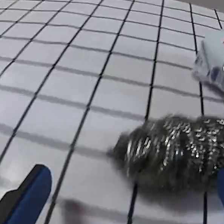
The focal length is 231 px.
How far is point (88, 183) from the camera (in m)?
0.14
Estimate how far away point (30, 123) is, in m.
0.16
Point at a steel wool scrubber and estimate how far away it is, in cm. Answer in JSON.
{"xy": [182, 151], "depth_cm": 12.0}
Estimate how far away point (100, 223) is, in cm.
11.9
